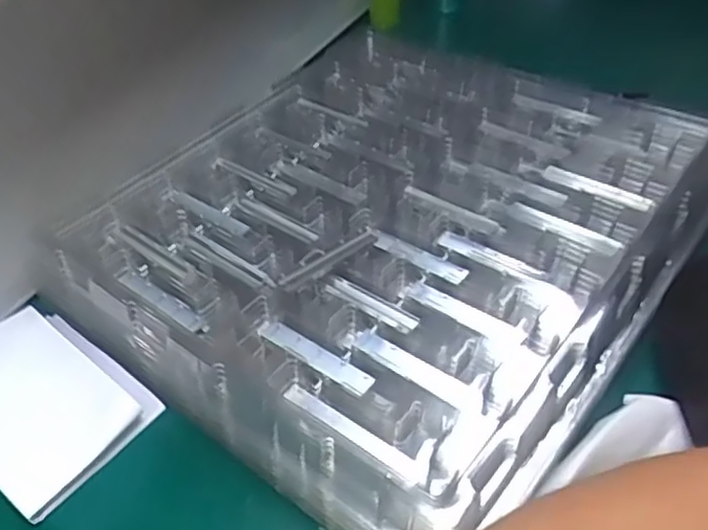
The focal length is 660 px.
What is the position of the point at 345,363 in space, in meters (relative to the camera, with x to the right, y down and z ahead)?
(-0.006, 0.062, 0.412)

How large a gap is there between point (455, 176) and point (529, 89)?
14.3cm

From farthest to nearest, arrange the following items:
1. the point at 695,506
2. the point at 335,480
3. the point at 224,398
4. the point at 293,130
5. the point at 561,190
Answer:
the point at 293,130
the point at 561,190
the point at 224,398
the point at 335,480
the point at 695,506

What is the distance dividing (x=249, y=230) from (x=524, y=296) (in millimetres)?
207

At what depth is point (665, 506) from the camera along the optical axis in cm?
27.2

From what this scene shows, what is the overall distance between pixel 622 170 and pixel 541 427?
0.26 meters

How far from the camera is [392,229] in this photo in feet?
1.62

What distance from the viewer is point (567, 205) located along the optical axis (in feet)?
1.71

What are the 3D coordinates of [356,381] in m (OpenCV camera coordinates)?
(0.001, 0.071, 0.405)

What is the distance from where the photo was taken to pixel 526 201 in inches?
20.87

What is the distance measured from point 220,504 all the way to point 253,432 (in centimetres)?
6.0

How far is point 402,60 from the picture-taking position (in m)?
0.71

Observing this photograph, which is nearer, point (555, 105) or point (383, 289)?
point (383, 289)

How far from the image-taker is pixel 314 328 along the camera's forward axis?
0.43 metres

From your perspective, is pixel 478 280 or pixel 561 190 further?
pixel 561 190

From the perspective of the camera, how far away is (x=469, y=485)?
0.33 meters

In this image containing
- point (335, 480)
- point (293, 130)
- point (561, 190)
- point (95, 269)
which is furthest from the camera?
point (293, 130)

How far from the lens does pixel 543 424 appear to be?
0.38 metres

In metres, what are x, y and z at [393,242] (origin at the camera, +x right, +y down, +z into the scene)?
(0.028, -0.016, 0.491)

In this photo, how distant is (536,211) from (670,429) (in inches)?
7.12

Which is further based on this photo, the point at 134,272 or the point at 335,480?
the point at 134,272

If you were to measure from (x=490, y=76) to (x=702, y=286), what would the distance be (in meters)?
0.29

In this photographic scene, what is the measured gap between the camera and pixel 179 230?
510 mm
